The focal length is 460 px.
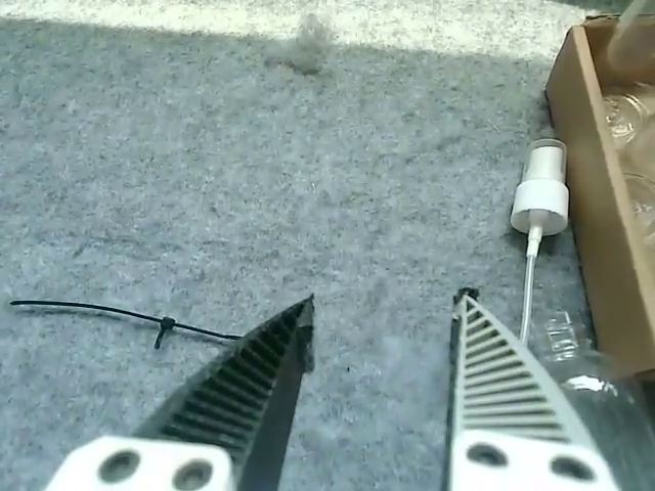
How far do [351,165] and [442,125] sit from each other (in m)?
0.052

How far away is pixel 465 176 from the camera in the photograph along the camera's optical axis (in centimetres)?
22.6

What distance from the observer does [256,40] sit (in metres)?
0.271

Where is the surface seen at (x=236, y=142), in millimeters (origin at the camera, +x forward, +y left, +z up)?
(244, 47, 54)

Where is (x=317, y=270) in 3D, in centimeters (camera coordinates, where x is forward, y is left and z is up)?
(21.2, 0.4, -1.2)

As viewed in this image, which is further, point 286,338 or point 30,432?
point 30,432

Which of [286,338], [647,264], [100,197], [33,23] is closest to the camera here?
[286,338]

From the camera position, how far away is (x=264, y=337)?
0.116m

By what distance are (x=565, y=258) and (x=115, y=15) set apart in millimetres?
291

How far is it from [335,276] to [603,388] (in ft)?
0.386

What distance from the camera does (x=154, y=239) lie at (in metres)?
0.225

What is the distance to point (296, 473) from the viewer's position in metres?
0.181

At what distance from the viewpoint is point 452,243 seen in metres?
0.213

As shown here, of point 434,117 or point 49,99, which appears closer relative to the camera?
point 434,117

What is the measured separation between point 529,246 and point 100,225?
20.2 centimetres

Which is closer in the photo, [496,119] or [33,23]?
[496,119]

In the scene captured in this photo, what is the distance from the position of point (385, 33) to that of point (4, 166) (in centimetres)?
22.2

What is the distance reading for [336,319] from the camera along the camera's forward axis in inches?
7.99

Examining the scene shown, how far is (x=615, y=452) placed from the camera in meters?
0.176

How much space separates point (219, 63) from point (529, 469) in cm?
25.6

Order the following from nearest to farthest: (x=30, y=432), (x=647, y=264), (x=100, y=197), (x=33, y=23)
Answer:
(x=647, y=264) → (x=30, y=432) → (x=100, y=197) → (x=33, y=23)

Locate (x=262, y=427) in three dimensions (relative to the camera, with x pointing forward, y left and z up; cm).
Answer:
(9.2, 1.3, -3.6)

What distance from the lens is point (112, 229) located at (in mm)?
229
